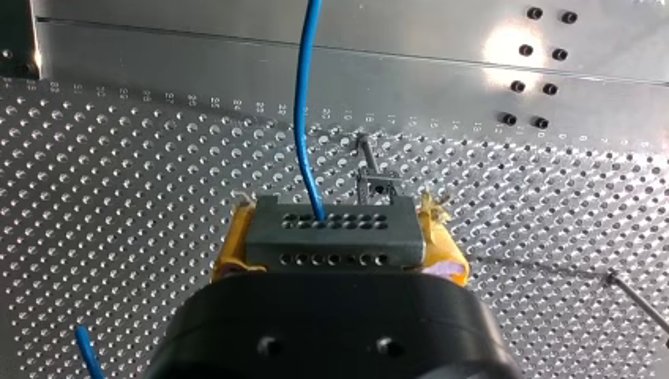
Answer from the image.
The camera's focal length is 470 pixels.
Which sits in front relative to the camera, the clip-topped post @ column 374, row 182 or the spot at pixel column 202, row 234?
clip-topped post @ column 374, row 182

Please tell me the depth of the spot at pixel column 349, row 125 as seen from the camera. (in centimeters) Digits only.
43.2

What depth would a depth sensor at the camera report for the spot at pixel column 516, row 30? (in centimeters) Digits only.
40.3

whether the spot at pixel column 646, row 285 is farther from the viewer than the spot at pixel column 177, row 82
Yes.

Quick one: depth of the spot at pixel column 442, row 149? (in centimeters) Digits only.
44.2

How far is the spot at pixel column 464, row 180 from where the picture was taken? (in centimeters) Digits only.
45.4

